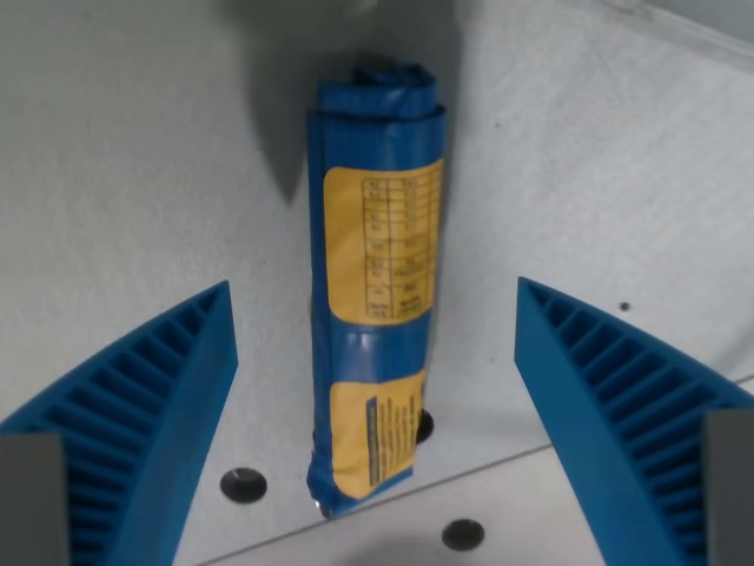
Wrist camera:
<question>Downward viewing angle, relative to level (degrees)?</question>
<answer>about 63°</answer>
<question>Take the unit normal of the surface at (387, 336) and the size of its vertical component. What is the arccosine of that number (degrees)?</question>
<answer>about 7°</answer>
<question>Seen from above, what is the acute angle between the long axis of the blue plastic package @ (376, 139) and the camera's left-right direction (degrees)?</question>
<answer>about 87°</answer>
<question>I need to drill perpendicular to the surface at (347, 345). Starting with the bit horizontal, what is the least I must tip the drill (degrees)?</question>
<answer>about 63°</answer>
